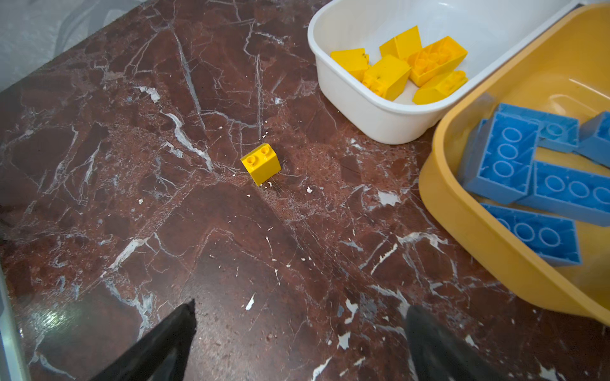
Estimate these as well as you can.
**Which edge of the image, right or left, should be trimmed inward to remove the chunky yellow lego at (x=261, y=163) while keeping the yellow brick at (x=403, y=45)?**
Left.

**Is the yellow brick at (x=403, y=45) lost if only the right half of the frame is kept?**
No.

